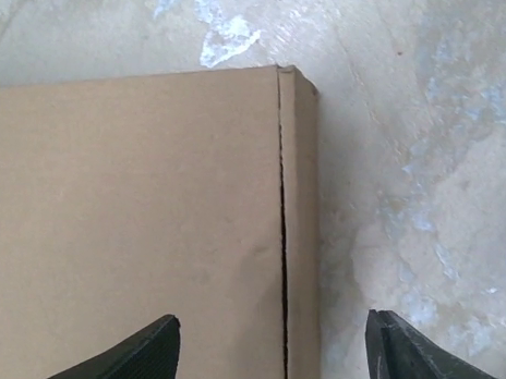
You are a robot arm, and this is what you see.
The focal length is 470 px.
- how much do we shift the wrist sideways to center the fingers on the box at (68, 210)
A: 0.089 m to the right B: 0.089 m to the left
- B
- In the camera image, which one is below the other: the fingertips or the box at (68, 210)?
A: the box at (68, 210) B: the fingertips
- B
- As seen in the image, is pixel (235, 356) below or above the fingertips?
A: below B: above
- A
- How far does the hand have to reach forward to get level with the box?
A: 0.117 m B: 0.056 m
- B
